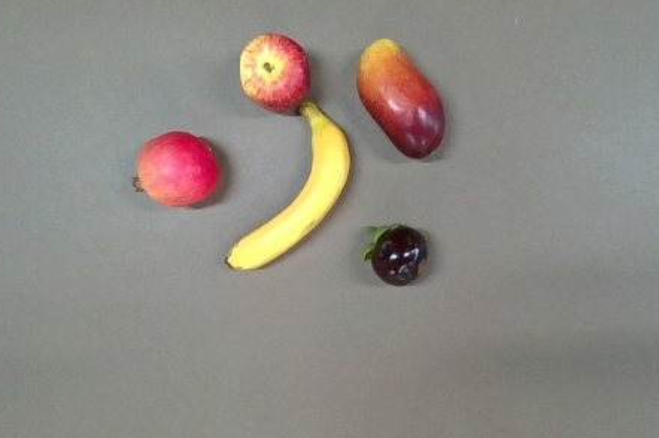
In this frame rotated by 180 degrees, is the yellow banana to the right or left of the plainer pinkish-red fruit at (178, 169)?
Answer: left
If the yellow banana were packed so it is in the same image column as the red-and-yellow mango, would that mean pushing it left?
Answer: no
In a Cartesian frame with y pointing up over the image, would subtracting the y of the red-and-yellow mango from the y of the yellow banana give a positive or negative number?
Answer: negative
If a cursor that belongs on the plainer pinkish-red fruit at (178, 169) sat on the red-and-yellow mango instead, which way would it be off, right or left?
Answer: right
